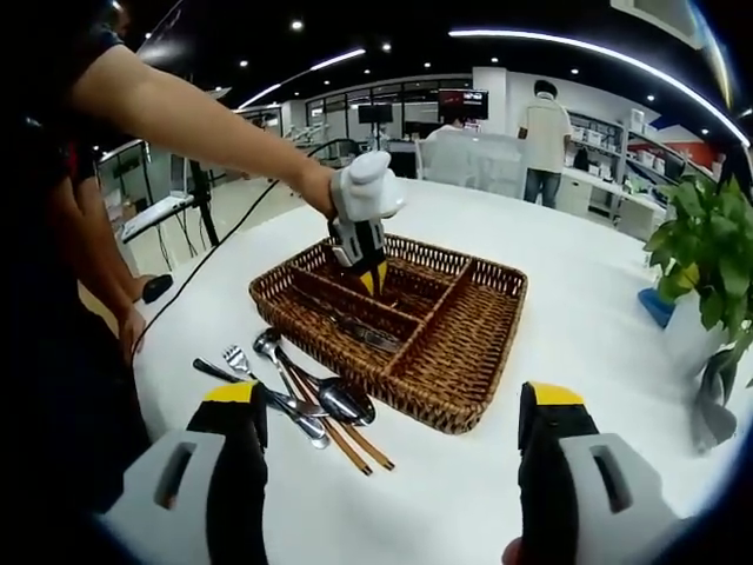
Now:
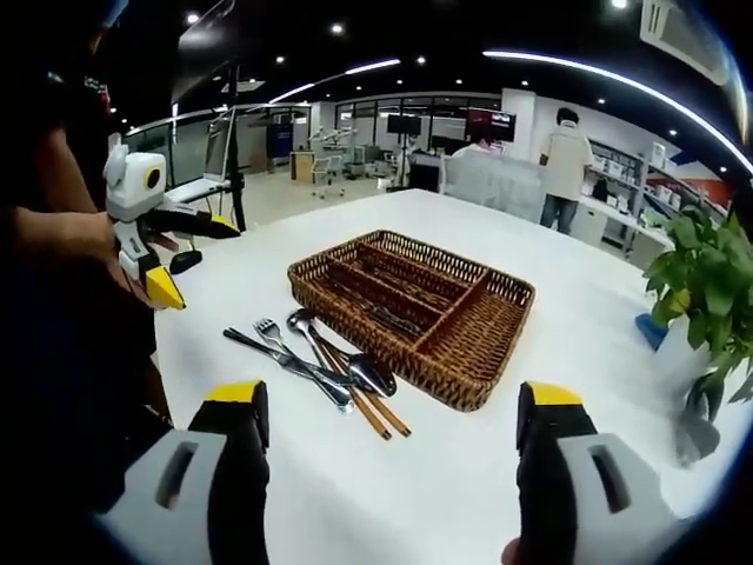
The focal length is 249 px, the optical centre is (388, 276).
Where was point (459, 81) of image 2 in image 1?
[427, 65]
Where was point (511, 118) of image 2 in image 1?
[483, 95]
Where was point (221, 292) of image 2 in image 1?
[190, 317]
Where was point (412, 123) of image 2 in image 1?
[383, 111]
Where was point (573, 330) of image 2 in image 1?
[573, 316]
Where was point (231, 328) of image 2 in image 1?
[199, 359]
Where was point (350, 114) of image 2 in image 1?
[320, 110]
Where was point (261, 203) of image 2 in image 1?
[240, 210]
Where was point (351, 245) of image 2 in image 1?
[317, 248]
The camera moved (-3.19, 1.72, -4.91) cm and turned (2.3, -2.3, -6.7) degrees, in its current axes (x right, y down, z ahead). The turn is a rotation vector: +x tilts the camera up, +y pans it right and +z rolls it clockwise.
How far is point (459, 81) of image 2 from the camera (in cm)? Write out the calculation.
In image 1: (427, 65)
Lens distortion: too large to triangulate
Depth by eye ≈ 390.9 cm
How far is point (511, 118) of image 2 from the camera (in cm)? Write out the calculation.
In image 1: (483, 95)
Lens distortion: too large to triangulate
Depth by eye ≈ 223.7 cm
